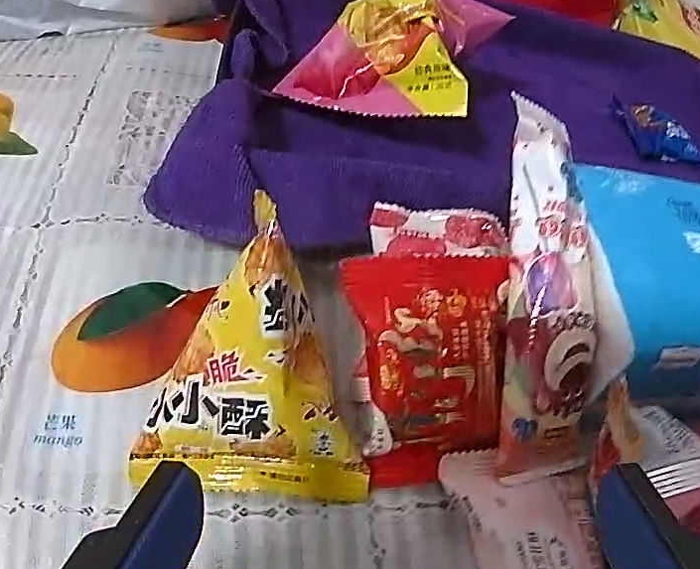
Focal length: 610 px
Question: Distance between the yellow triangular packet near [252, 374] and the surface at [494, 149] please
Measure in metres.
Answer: The distance is about 0.202 metres.

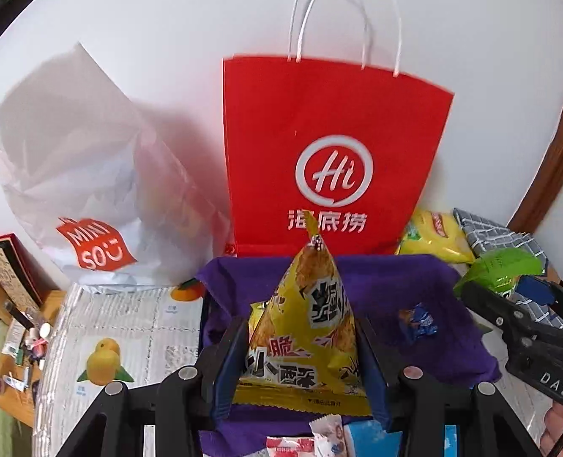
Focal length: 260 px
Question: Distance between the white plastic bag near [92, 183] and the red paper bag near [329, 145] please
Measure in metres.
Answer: The distance is about 0.231 metres.

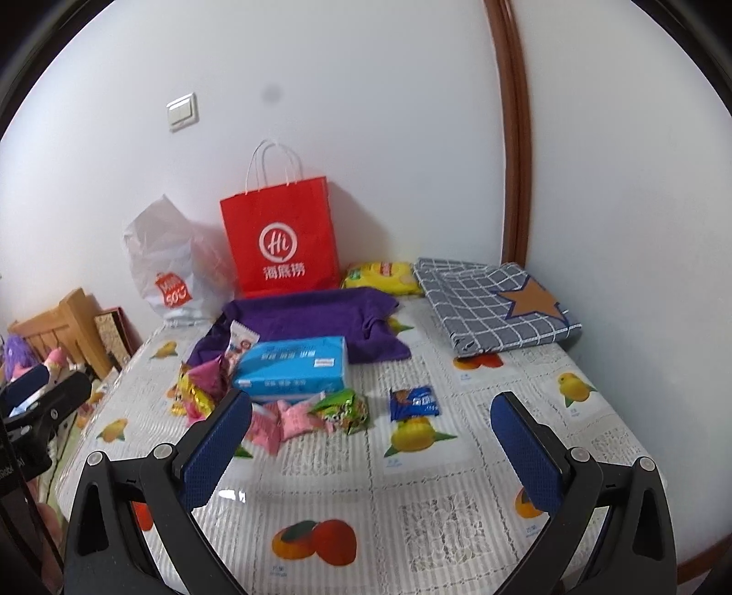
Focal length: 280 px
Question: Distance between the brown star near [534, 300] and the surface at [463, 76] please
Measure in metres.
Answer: The distance is about 0.547 metres.

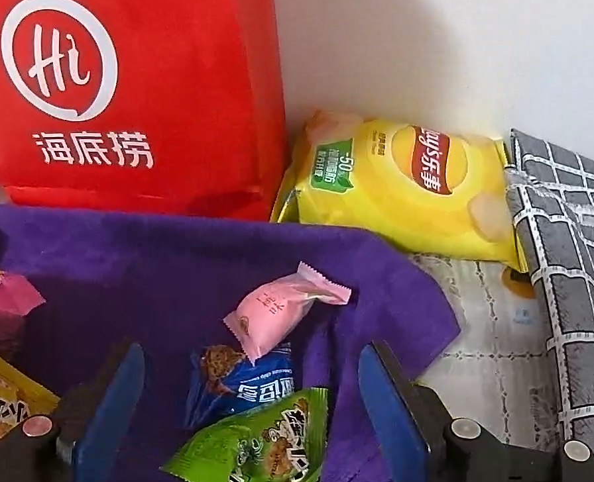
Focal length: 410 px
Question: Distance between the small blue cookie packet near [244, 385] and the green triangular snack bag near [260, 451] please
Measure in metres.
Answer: The distance is about 0.053 metres.

